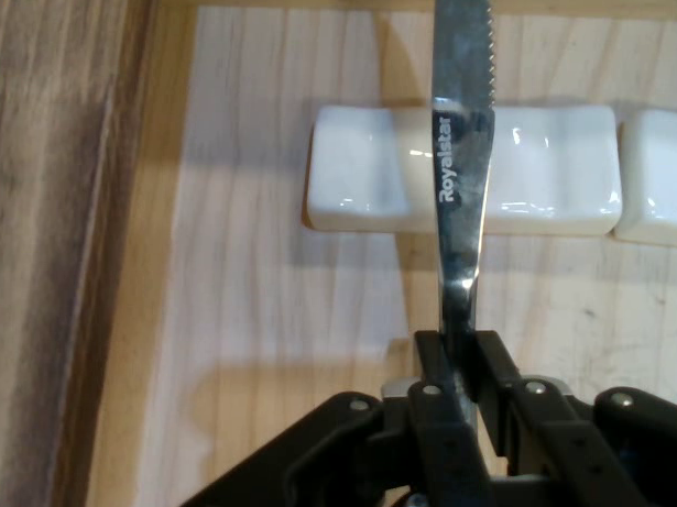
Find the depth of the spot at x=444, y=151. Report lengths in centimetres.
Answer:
17.5 cm.
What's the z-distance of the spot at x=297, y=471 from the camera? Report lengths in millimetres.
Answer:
112 mm.
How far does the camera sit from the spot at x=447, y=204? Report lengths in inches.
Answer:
7.0 in.
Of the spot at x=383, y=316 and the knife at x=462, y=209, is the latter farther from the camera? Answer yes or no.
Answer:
No.
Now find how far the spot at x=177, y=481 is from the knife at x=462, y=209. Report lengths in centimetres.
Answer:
14.2 cm.
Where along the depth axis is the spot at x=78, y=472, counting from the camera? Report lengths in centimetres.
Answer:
14.1 cm.
